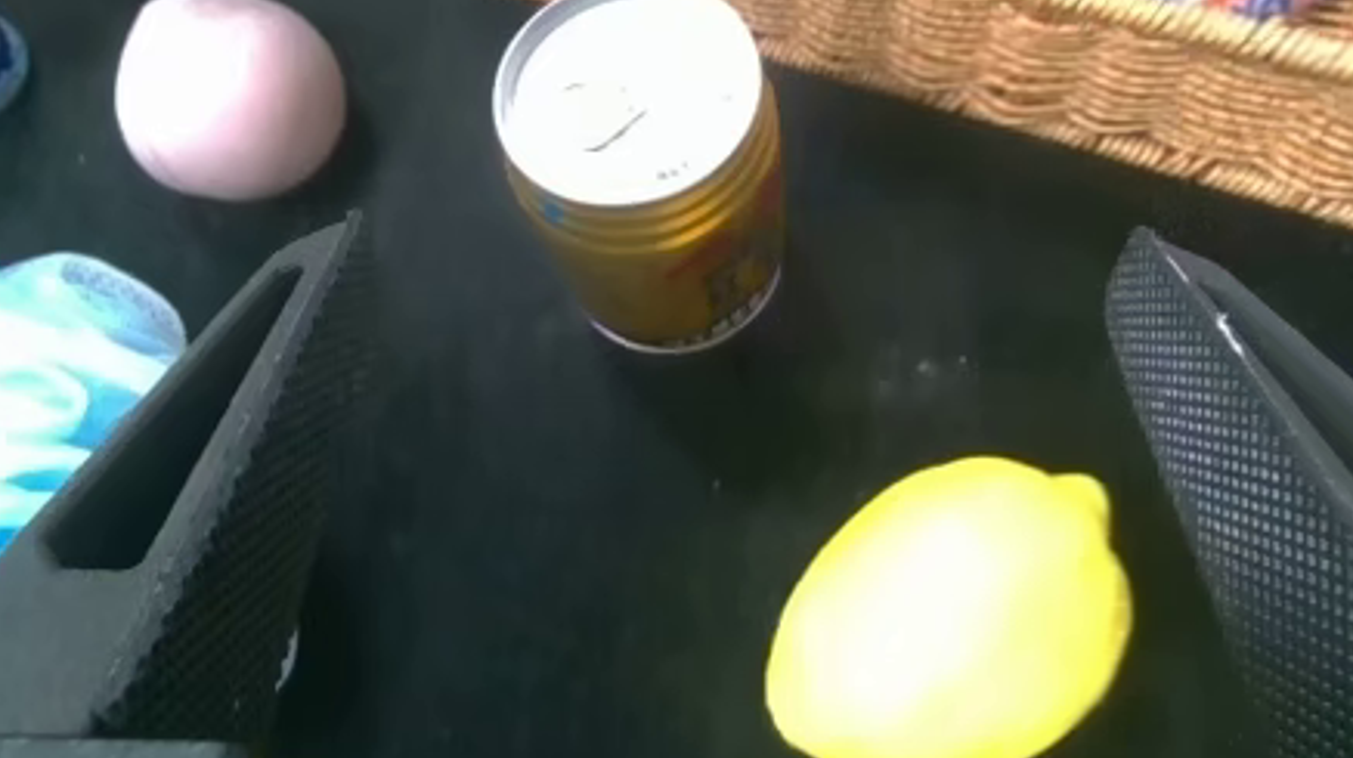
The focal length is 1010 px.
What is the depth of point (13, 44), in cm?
35.7
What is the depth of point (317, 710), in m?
0.270
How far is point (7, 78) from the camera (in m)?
0.354
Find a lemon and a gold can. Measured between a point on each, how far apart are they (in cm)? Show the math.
Lemon: at (955, 626), depth ≈ 20.6 cm
Gold can: at (636, 106), depth ≈ 22.1 cm
Gap across the image ≈ 12.8 cm
Depth gap = 22.1 − 20.6 = 1.5 cm
Total distance = √(gap across the image² + depth gap²) = √(12.8² + 1.5²) = 12.9 cm
